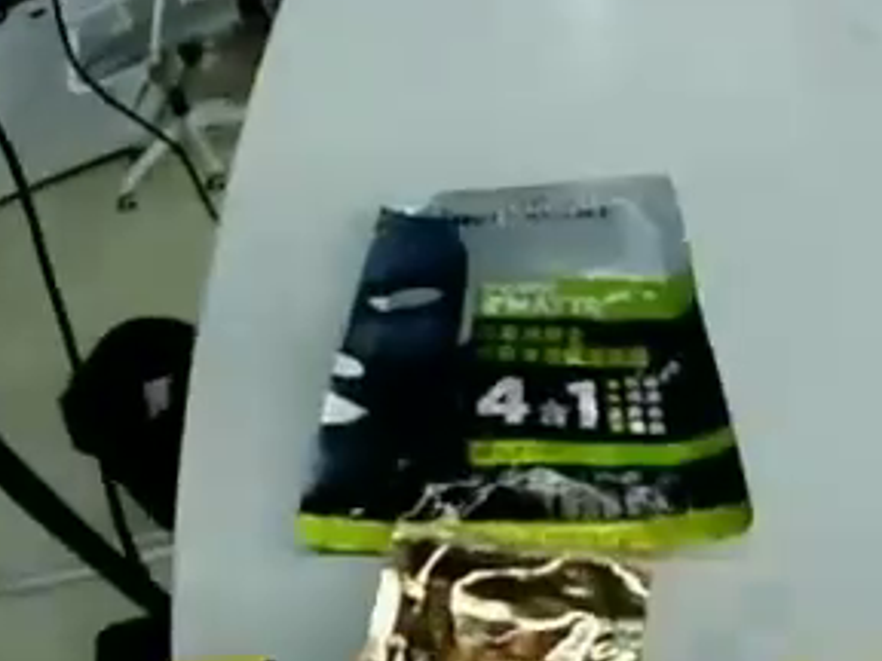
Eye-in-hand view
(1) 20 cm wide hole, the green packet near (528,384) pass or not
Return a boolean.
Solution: true
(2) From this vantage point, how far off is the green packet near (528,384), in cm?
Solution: around 18.8 cm
